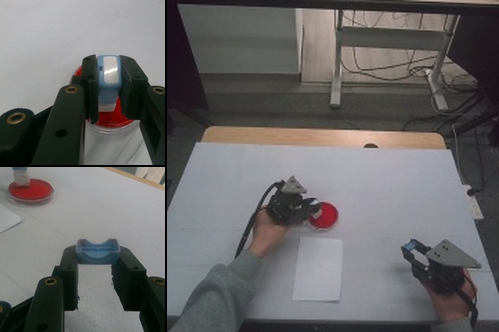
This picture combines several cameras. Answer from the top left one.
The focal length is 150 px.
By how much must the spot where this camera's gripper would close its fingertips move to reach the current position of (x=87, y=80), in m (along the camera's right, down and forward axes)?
(-0.012, 0.004, -0.022)

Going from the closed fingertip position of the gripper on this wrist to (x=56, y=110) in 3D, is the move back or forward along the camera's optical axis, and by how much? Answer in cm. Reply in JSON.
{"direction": "back", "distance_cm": 4.1}

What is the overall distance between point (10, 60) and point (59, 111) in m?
0.132

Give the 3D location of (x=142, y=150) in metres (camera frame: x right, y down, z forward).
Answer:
(0.053, 0.060, 0.127)

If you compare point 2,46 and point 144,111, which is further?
point 2,46

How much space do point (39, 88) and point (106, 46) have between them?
0.095m

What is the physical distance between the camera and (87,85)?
85 mm

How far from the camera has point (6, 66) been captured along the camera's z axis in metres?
0.167

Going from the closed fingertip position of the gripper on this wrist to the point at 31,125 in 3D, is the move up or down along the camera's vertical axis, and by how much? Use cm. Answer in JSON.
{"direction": "down", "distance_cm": 2.2}

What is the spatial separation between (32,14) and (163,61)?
18.3 centimetres

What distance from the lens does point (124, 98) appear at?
0.092 metres

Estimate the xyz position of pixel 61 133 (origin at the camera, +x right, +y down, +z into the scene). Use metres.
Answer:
(-0.008, 0.019, 0.056)

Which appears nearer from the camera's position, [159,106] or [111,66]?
[159,106]

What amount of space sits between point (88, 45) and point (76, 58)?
0.025 meters

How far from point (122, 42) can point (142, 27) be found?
46mm

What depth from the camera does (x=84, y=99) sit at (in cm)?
7.3

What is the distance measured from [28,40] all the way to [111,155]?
0.156 metres

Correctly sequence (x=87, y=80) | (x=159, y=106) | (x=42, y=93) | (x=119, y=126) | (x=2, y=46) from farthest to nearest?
(x=2, y=46) → (x=42, y=93) → (x=119, y=126) → (x=87, y=80) → (x=159, y=106)

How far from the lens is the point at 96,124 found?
126 millimetres

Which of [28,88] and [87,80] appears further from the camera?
[28,88]

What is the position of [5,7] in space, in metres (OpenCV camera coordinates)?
(-0.104, -0.102, 0.213)

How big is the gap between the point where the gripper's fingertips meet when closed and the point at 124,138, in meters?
0.065

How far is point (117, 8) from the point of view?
0.225m

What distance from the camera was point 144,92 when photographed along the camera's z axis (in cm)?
8.2

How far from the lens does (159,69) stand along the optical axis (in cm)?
17.1

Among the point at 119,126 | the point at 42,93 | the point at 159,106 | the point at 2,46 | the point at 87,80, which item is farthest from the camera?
the point at 2,46

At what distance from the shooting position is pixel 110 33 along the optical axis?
7.78 inches
